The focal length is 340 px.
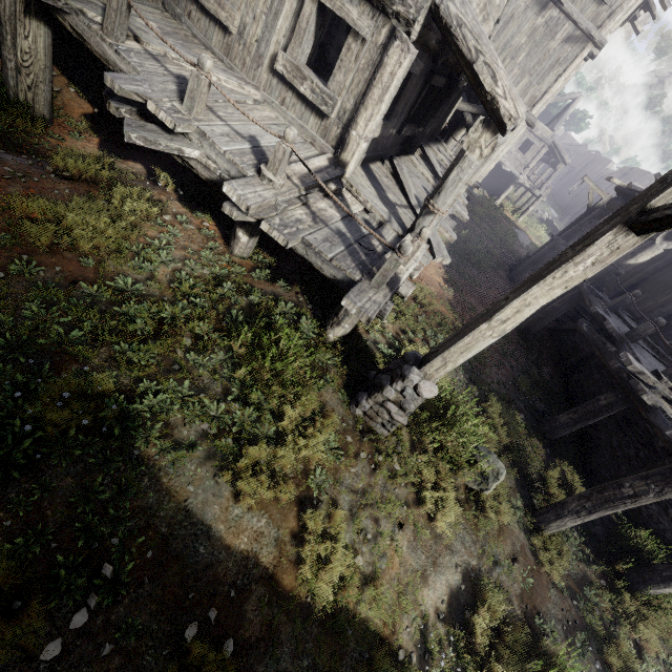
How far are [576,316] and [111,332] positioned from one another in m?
14.5

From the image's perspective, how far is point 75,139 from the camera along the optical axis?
6.60 meters

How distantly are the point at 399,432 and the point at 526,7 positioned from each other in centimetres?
1667

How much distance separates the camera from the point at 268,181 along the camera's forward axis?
493cm

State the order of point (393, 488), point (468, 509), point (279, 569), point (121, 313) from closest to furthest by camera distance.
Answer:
point (279, 569), point (121, 313), point (393, 488), point (468, 509)

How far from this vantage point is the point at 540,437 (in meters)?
7.94

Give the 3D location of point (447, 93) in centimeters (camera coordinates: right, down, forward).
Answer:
(303, -655, 909)

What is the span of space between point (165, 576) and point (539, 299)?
4.55 m

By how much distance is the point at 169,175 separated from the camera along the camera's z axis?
21.7 feet

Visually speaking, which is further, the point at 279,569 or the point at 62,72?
the point at 62,72

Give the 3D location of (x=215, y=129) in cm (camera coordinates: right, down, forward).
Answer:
(-181, -311, 507)

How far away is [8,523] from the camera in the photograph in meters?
2.60

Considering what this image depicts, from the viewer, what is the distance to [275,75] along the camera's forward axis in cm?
629

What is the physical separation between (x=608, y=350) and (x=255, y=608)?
882 centimetres

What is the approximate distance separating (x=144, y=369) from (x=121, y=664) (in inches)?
98.0

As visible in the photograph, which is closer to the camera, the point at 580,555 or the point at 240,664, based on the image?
the point at 240,664

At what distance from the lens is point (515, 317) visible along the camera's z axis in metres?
3.84

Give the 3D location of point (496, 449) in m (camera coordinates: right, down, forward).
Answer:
(3.13, 2.23, 6.57)

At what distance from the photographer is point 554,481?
7309 millimetres

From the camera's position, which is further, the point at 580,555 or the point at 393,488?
the point at 580,555

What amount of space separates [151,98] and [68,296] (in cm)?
304

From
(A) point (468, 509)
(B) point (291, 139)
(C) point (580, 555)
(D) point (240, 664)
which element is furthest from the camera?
(C) point (580, 555)

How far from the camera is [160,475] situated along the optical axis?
3.32 m
